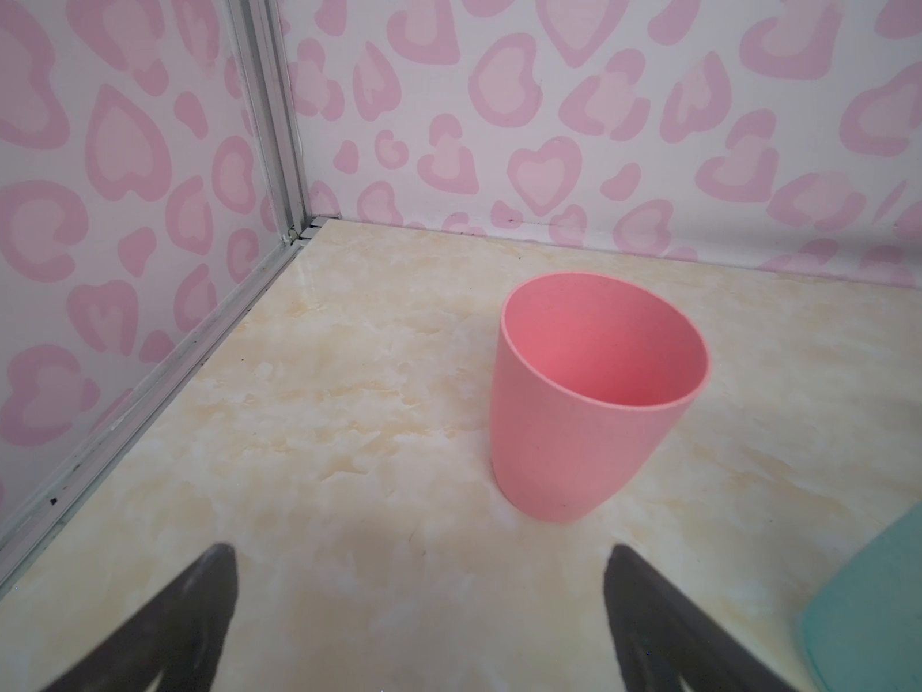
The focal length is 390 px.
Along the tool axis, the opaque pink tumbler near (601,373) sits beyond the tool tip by 11.4 centimeters.
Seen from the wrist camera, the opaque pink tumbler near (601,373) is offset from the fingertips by 10.0 centimeters right.
